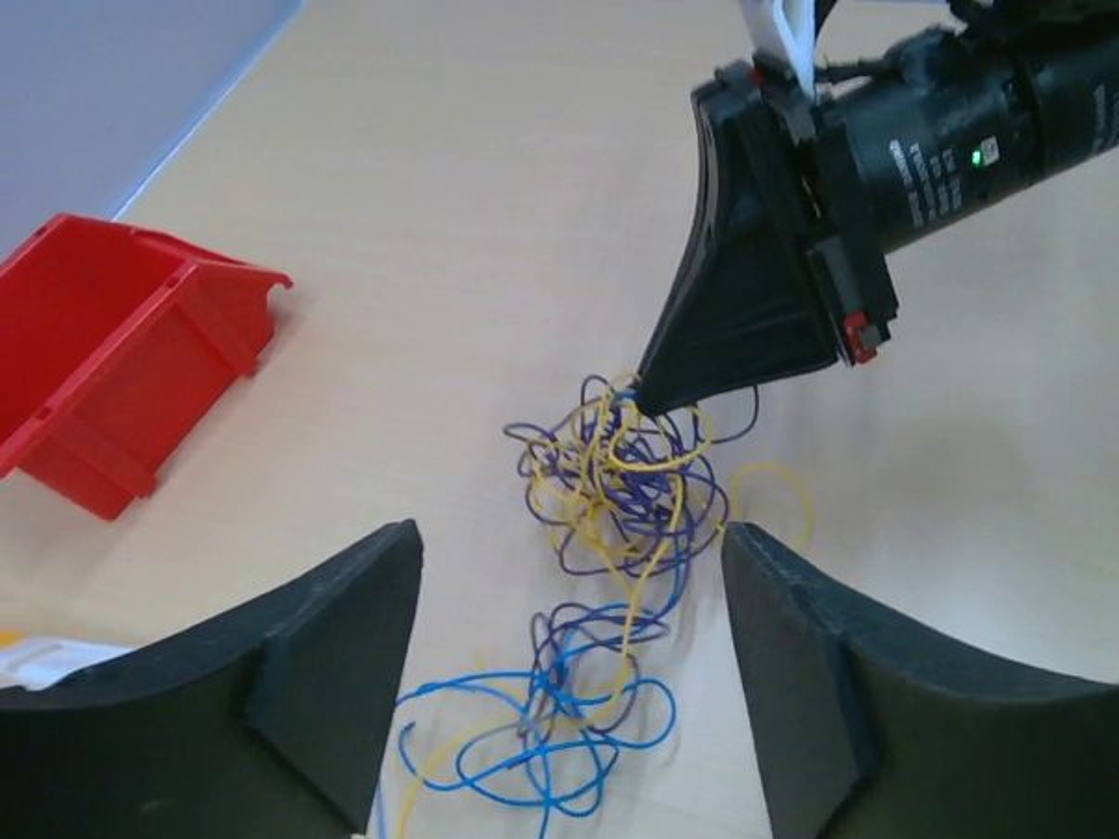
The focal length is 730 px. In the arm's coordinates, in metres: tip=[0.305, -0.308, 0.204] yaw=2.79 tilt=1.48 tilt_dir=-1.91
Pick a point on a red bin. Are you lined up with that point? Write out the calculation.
Red bin: pixel (130, 325)
Where the gripper would land, going straight down: (652, 739)
Error right in the image ≈ -0.244 m
Error up in the image ≈ 0.187 m
Image right, in the arm's axes = (cos(yaw), sin(yaw)) = (cos(2.79), sin(2.79)) = (-0.939, 0.344)
Image up, in the arm's axes = (-sin(yaw), cos(yaw)) = (-0.344, -0.939)
Move = error right × image right + error up × image up = -0.244 × (-0.939, 0.344) + 0.187 × (-0.344, -0.939) = (0.165, -0.260) m
Goal = tip + move = (0.305, -0.308) + (0.165, -0.260) = (0.470, -0.568) m
Length of the move = √(0.165² + (-0.260)²) = 0.308 m
Lined up (within 0.02 m)? 0.308 ≥ 0.02, so no
